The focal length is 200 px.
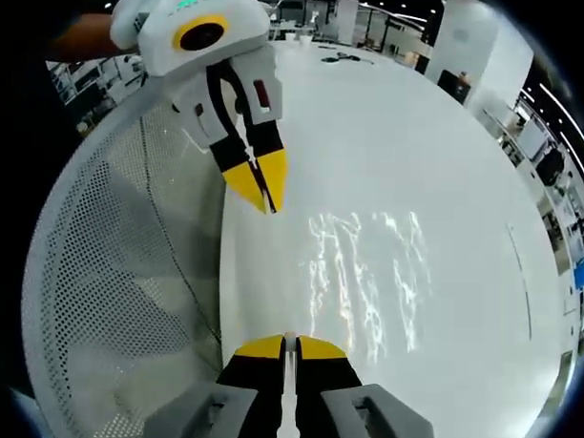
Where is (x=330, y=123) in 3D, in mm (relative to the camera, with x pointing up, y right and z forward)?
(177, 71, 336)

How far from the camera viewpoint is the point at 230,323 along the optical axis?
0.528 feet

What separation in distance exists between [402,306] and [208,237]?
0.227 m

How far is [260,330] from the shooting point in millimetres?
160

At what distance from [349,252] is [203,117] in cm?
18.3

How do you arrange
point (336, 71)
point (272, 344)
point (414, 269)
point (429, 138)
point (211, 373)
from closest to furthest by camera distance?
point (272, 344) < point (211, 373) < point (414, 269) < point (429, 138) < point (336, 71)

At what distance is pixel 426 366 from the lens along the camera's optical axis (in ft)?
0.451

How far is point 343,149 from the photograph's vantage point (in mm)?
296

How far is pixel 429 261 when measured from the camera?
20.4cm

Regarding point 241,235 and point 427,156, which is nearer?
point 241,235

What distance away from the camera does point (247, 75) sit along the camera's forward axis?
0.103 m

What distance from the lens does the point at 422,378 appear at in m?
0.130

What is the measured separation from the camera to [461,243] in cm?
22.2

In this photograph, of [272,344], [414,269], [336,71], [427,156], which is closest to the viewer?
[272,344]

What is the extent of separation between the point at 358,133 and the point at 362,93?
24.0 centimetres

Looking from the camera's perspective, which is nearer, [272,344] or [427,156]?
[272,344]

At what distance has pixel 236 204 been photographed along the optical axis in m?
0.230

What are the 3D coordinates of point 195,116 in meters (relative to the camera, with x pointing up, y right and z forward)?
(0.068, -0.061, 0.107)

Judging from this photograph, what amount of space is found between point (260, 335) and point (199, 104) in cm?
19.0

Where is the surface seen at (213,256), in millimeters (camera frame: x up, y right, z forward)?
(-40, -87, 206)

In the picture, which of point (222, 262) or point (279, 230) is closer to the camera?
point (222, 262)

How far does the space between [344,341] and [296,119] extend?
0.347 metres

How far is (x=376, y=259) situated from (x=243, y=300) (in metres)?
0.145
